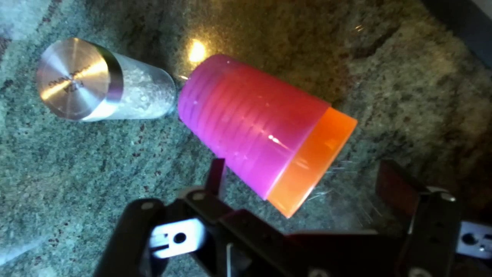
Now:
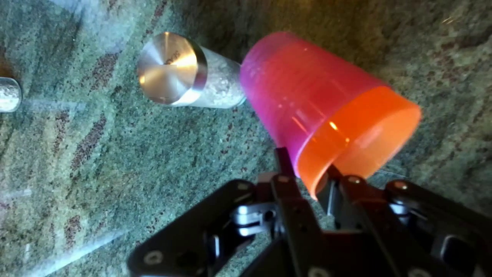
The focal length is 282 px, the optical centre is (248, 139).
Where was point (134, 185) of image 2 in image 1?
[32, 194]
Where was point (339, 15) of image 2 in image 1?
[250, 18]
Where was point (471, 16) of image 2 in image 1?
[362, 30]
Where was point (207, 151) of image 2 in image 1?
[118, 154]
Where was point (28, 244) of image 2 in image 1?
out of view
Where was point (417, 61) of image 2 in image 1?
[319, 68]
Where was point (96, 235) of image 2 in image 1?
out of view
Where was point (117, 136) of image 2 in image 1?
[9, 138]
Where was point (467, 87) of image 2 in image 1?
[360, 94]
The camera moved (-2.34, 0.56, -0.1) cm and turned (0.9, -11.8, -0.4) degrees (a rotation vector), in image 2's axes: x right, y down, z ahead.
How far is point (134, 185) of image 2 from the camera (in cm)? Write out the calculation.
In image 1: (32, 194)
Lens distortion: small
Corrected for the turn = (32, 194) rotated by (-0.9, 11.8, 0.4) degrees = (112, 191)
Disparity in x = 112 - 134 = -22 px
Pixels from centre = 112 - 248 = -136 px
Depth = (focal length * move right - pixels from centre * move ahead) / disparity = (282 * (-2.34) - (-136) * (-0.1)) / (-22) = (-659.88 - 13.6) / (-22) = -673.48 / (-22) = 30.6 cm
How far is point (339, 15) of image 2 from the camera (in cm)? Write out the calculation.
In image 1: (250, 18)
Lens distortion: small
Corrected for the turn = (250, 18) rotated by (-0.9, 11.8, 0.4) degrees = (310, 21)
Disparity in x = 310 - 339 = -29 px
Pixels from centre = 310 - 248 = 62 px
Depth = (focal length * move right - pixels from centre * move ahead) / disparity = (282 * (-2.34) - 62 * (-0.1)) / (-29) = (-659.88 - (-6.2)) / (-29) = -653.68 / (-29) = 22.5 cm
